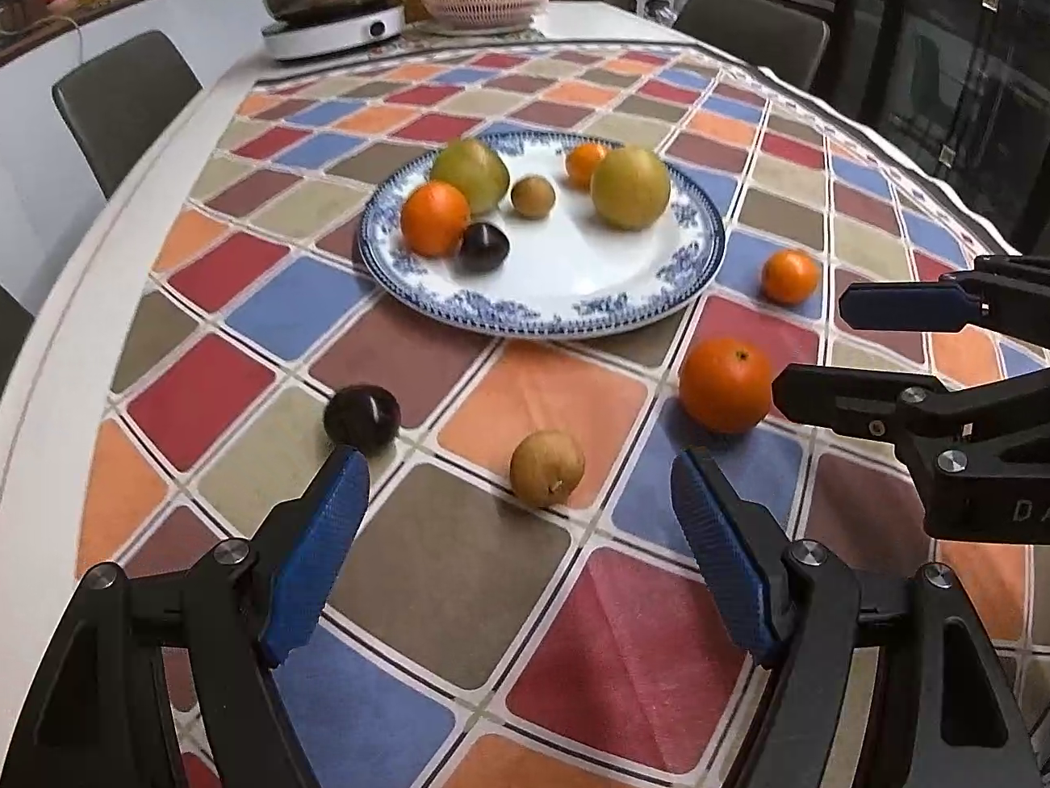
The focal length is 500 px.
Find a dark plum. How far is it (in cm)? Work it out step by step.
Pixel: (361, 418)
Opposite edges: (327, 404), (398, 430)
Size in the image = sqrt((398 - 327)**2 + (430 - 404)**2) = 76 px
Real size ~ 2.9 cm
Distance from the camera = focal length * real size / size in the image = 500 * 2.9 / 76 = 19.1 cm
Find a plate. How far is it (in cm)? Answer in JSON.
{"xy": [572, 276], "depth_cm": 26.1}
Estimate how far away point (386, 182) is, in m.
0.318
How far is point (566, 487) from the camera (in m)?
0.164
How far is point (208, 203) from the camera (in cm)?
34.0
